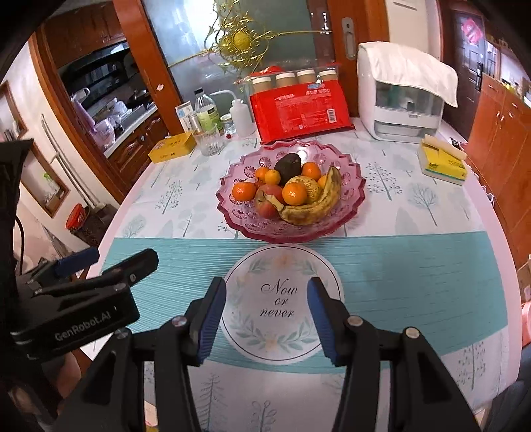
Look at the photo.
1. Give me the range from the camera to the round white plate. Use mm. Roughly is fine. Just the number.
290
2. What width must the gripper clear to close on the bright orange near (294, 192) in mm? Roughly is fine. Just the number.
41
3. The pink dish near (242, 218) and the bright orange near (294, 192): distance in mm? Roughly is fine. Just the number.
101
4. Measure how far the white appliance near (404, 89) and the round white plate near (266, 318) are from each other. Use mm. Roughly is fine. Just the number.
622
5. Guess how far the pink dish is from the lens. Use mm. Roughly is fine. Just the number.
357
6. Tell me the distance from the viewpoint to the bright orange near (294, 192). Use mm. Roughly is fine. Just the number.
327
7. Depth estimate for the white appliance near (404, 89), please. Use mm. Roughly is fine. Just the number.
341
